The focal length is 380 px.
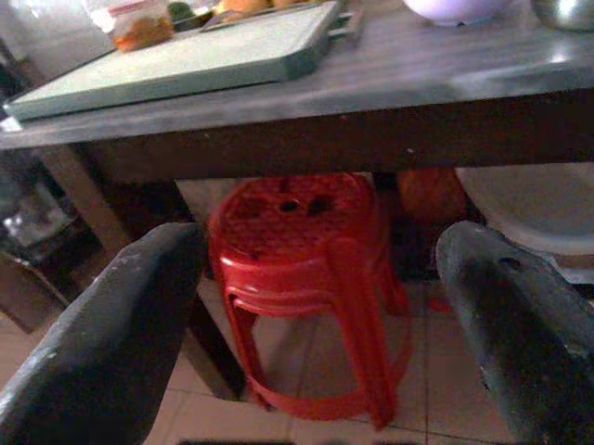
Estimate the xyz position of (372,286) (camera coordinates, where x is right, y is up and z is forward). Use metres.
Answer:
(0.111, -0.099, 0.572)

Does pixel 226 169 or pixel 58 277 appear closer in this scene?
pixel 226 169

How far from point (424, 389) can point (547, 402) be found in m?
0.824

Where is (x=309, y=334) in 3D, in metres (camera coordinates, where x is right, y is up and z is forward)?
(0.023, -0.283, 0.941)

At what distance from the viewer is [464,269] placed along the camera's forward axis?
0.290ft

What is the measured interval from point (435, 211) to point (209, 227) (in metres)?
0.532

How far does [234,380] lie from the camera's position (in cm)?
84.7

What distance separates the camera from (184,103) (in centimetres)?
37.7

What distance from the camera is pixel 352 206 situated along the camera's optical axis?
0.589m

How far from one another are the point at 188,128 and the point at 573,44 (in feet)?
1.088

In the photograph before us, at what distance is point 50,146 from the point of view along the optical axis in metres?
0.441

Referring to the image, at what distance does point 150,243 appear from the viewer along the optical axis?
0.078 metres

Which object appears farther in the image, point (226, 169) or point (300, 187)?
point (300, 187)

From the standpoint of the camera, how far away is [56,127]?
421 mm

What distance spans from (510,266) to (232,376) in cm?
85.7

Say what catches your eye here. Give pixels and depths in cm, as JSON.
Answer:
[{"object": "red plastic stool", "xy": [310, 268], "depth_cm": 53.3}]

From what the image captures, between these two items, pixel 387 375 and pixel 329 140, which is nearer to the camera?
pixel 329 140

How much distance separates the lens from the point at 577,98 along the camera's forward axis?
262mm
